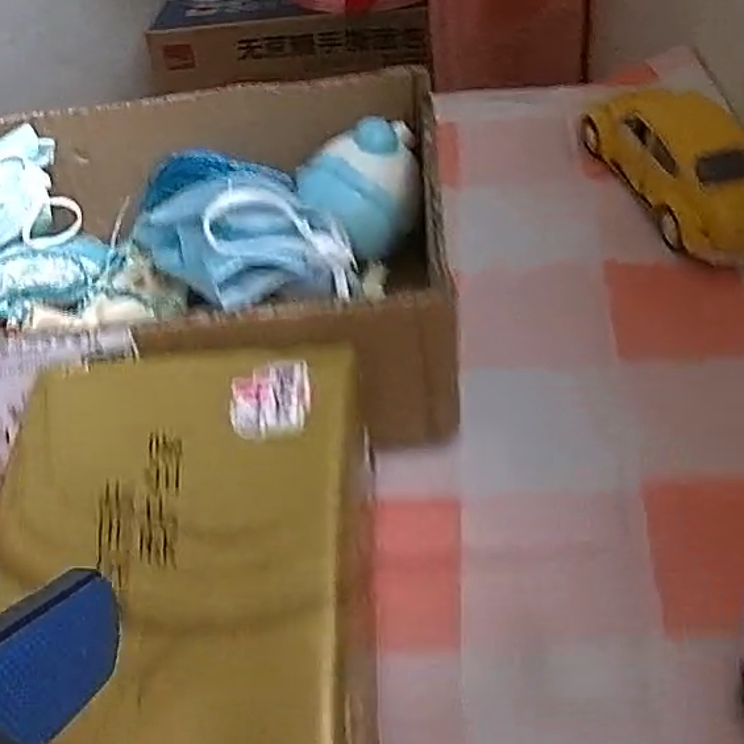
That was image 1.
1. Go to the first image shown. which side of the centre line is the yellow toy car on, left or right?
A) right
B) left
A
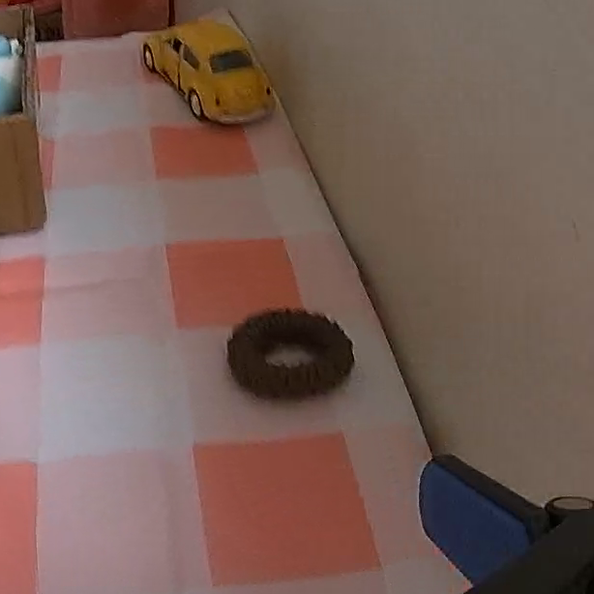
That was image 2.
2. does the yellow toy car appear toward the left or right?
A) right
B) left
B
